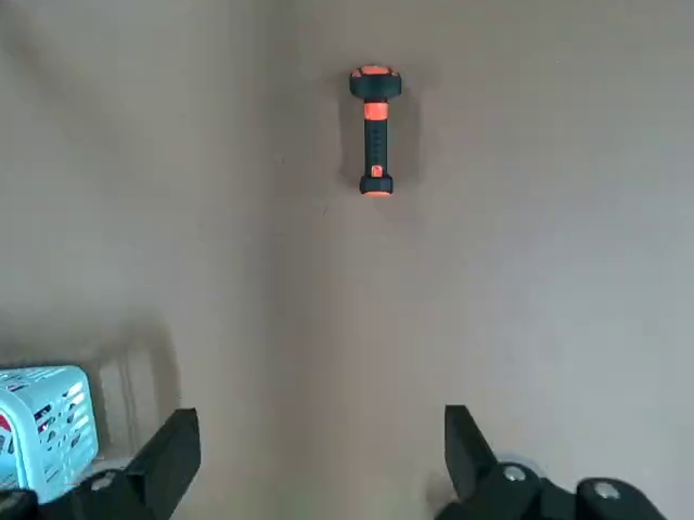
Quick one: depth of the point at [607, 83]?
Approximately 0.615m.
Let me know the depth of the point at [201, 34].
Approximately 0.624m.
The point at [577, 203] and the point at [333, 482]: distance?
Approximately 0.607m.
Tell me whether the point at [650, 76] is closer to the camera than the point at [333, 482]. Yes or no?
Yes.
So how far away from us is the point at [331, 239] in this picture?
Approximately 0.664m.
